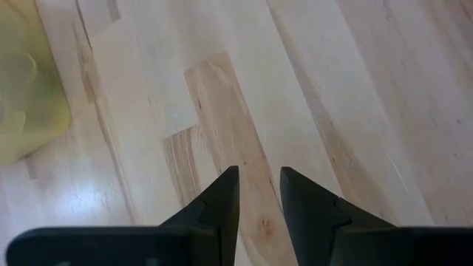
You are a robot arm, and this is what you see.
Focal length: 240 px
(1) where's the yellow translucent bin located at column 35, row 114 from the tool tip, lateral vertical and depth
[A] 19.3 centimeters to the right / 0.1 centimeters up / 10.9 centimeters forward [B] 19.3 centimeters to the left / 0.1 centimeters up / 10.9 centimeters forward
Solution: B
